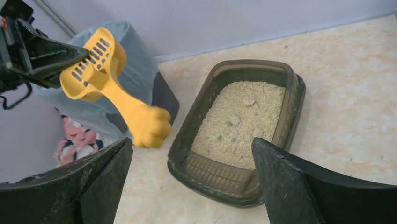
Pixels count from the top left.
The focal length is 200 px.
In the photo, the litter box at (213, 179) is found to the right of the gripper.
